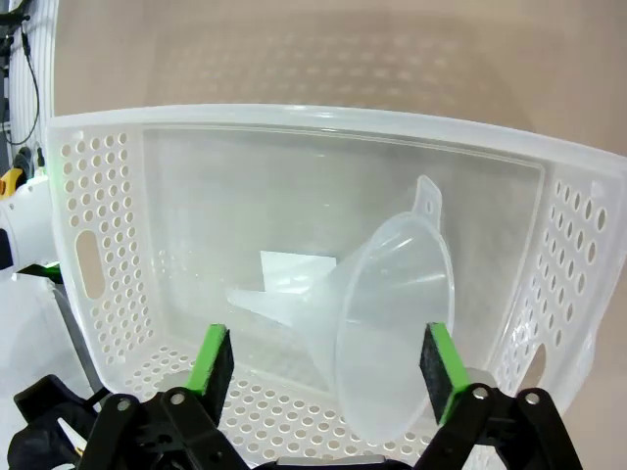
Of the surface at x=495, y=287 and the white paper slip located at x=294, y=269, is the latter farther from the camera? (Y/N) Y
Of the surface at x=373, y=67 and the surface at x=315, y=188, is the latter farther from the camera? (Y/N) Y
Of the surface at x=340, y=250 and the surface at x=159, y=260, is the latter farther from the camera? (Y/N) Y
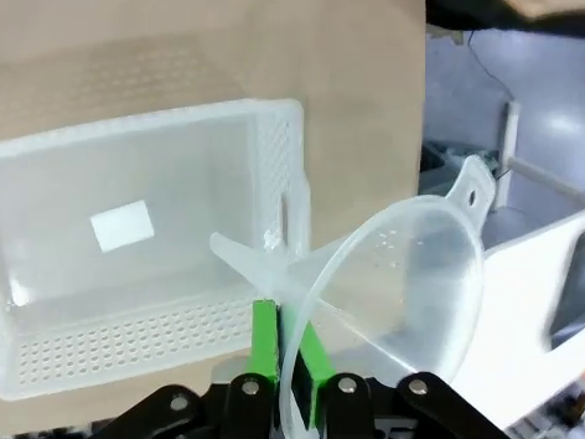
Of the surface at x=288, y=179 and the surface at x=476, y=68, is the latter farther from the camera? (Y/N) Y
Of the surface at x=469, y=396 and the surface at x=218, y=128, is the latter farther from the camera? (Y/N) N
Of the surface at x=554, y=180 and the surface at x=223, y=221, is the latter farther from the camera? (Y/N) N
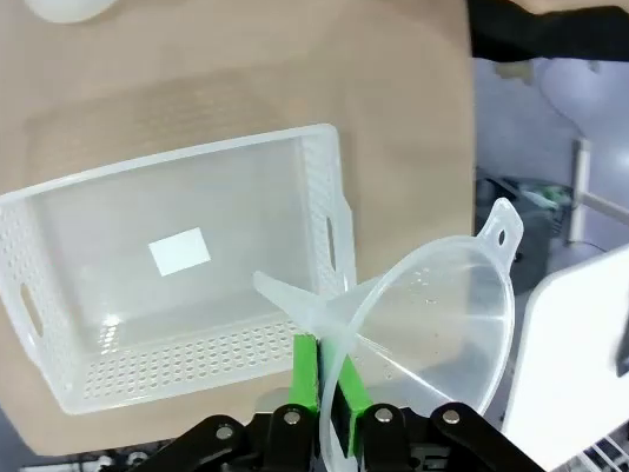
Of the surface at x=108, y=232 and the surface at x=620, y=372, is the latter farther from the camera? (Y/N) Y
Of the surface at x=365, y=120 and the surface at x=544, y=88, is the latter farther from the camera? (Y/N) Y
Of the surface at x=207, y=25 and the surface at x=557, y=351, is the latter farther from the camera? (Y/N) Y
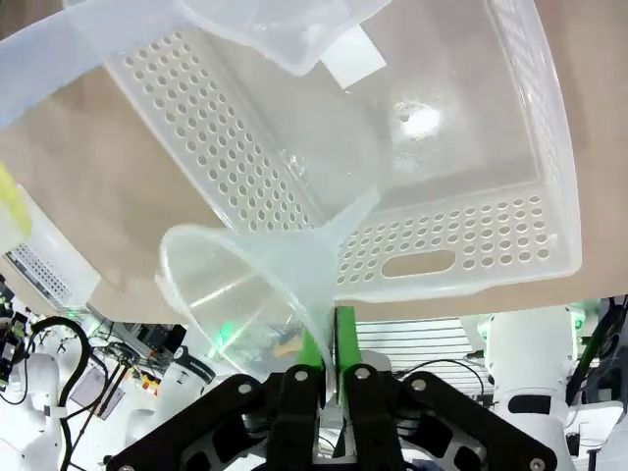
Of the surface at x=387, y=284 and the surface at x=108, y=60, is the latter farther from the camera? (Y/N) N
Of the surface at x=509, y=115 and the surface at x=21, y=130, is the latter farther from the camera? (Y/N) Y
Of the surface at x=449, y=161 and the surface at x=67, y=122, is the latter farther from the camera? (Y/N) Y
